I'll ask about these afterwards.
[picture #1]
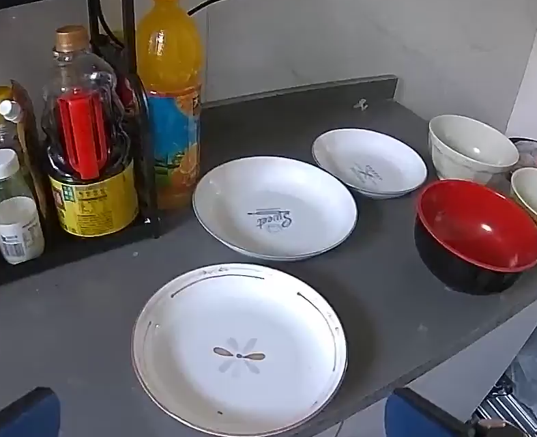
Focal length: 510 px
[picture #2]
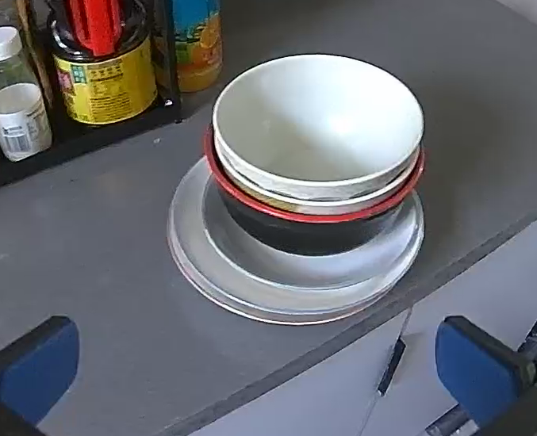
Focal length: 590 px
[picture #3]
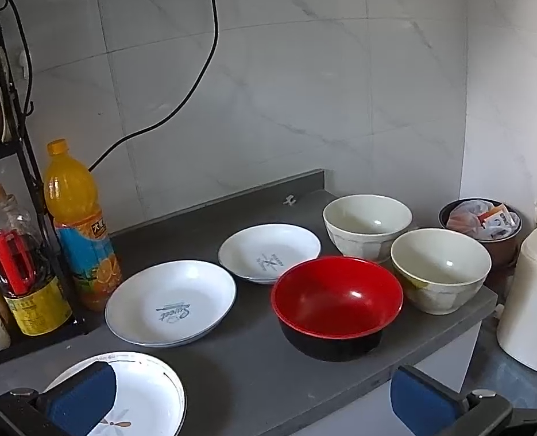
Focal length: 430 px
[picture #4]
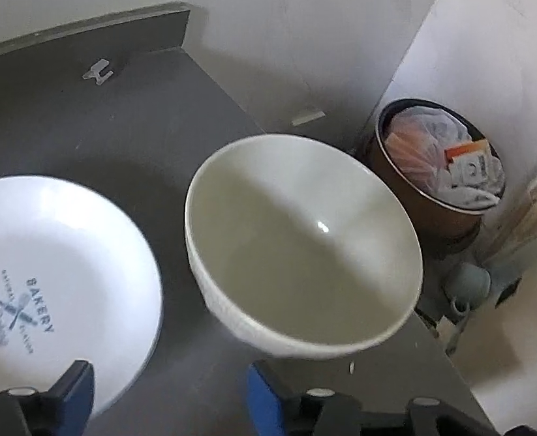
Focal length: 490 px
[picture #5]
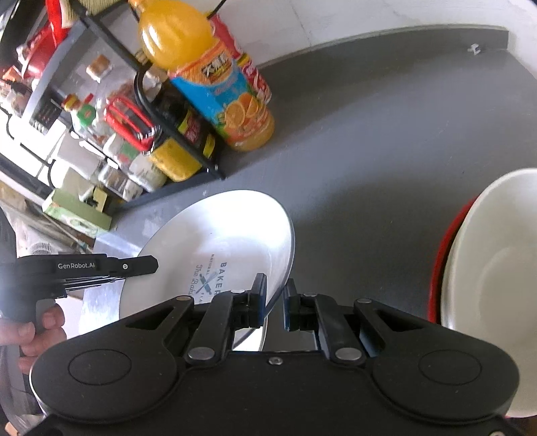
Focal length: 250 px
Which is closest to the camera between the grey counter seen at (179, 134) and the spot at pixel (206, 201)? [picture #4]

the spot at pixel (206, 201)

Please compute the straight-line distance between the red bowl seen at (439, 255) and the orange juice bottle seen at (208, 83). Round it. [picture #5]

29 cm

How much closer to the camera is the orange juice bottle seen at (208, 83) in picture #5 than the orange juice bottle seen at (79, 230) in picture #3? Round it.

33 cm

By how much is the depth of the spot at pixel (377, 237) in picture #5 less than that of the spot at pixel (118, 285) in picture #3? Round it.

42 cm

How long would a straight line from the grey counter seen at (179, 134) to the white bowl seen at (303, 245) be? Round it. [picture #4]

14 cm

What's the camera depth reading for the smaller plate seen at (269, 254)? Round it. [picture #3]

75 cm

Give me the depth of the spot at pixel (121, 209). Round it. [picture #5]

48 cm

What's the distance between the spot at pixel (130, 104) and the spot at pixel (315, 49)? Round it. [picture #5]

31 cm

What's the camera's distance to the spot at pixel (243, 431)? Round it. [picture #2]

48 cm

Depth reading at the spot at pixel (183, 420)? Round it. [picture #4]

27 cm

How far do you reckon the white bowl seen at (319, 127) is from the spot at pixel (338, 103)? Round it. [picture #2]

3 cm

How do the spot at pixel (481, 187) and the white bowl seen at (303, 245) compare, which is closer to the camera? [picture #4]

the white bowl seen at (303, 245)

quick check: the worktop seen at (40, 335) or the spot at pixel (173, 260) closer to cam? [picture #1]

the worktop seen at (40, 335)

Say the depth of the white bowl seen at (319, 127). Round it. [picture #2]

49 cm

